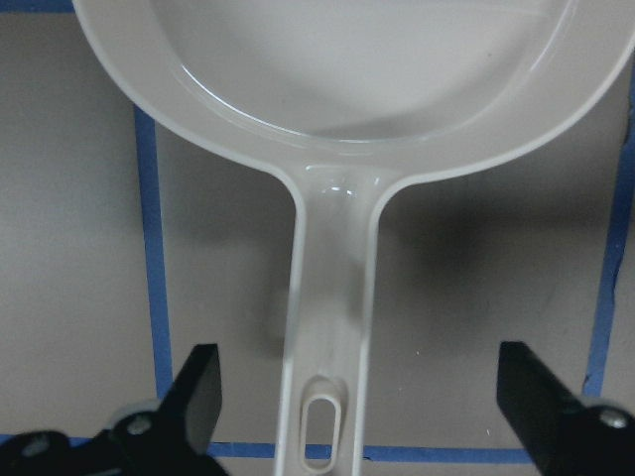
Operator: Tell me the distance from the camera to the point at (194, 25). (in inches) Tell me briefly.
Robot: About 8.4 inches.
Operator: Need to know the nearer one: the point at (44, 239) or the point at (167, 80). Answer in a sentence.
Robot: The point at (167, 80) is in front.
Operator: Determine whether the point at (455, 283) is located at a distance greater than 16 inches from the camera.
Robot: no
